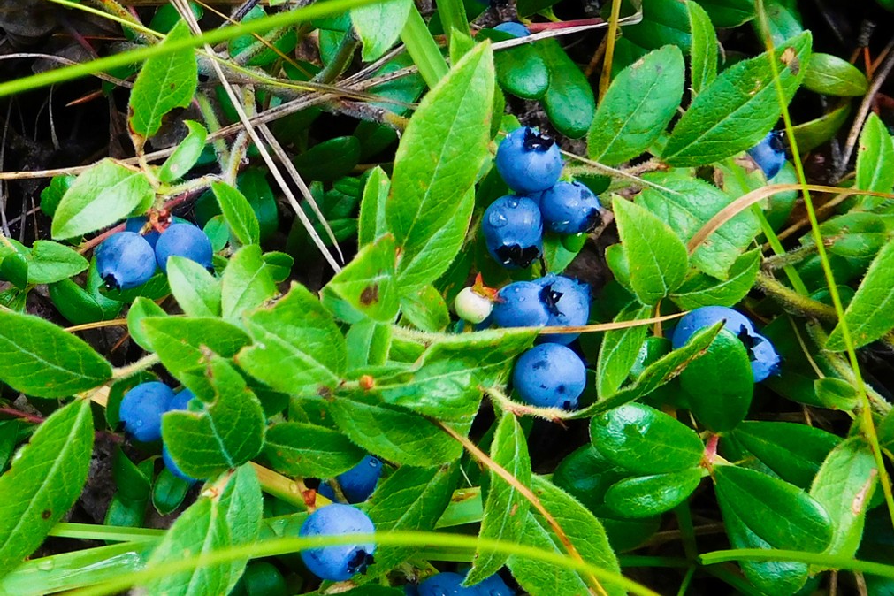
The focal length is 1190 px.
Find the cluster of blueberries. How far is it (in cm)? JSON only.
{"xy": [534, 200], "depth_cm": 15.5}
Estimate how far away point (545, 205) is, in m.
0.156
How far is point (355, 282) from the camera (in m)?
0.121
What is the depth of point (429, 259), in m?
0.138
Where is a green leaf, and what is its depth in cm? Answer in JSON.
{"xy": [440, 163], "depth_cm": 13.4}
